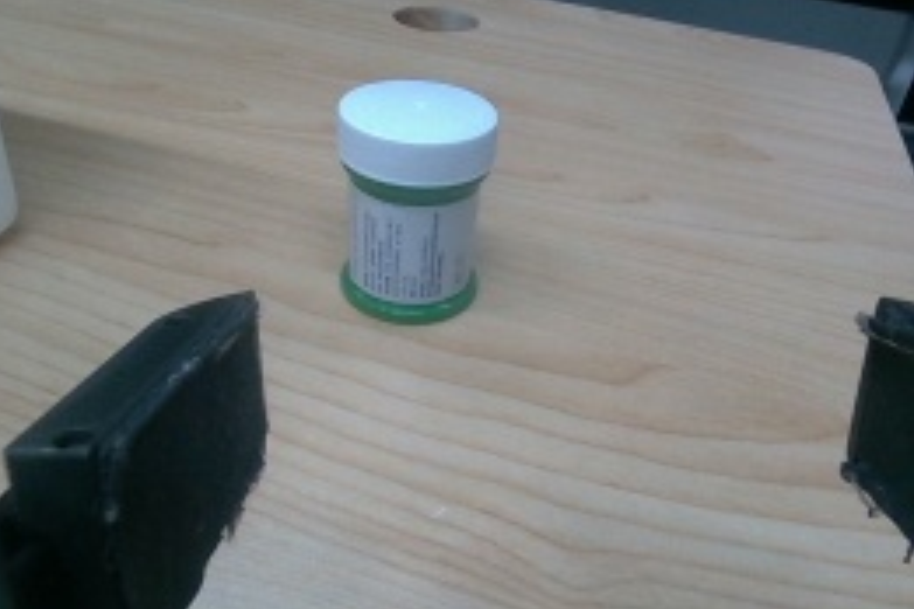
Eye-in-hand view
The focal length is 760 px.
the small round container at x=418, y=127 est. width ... 1.3 inches
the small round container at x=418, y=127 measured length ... 2.5 inches
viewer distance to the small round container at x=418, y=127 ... 7.3 inches
